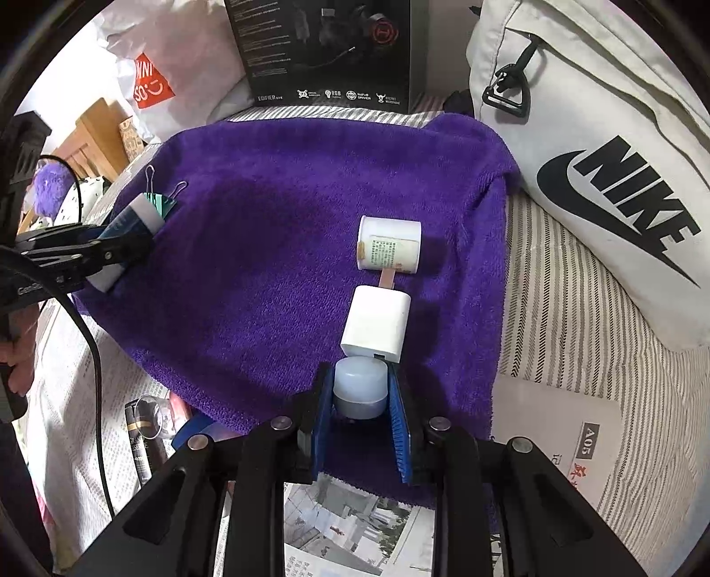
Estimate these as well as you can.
> Which side of the white charger cube at pixel column 376, row 325 is the purple towel at pixel column 233, row 311 on in the image, left or right?
left
> Check this for me: is the white charger cube at pixel column 376, row 325 narrower than 4 centimeters? (Y/N)
Y.
